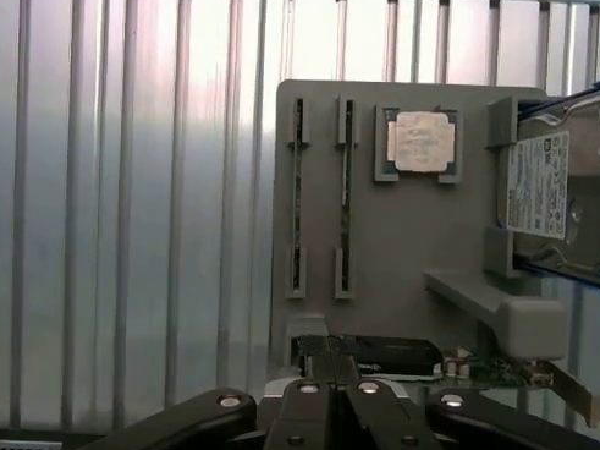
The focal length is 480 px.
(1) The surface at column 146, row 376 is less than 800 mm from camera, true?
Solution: Yes.
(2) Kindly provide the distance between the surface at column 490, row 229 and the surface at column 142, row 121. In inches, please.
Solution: 10.8 in.
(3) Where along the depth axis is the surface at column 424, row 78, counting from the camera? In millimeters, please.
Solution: 364 mm.
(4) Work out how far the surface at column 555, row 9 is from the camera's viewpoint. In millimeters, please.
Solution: 364 mm.
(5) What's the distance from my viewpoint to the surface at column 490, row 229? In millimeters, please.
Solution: 357 mm.
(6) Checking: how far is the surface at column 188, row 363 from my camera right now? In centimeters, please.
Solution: 37.4 cm.
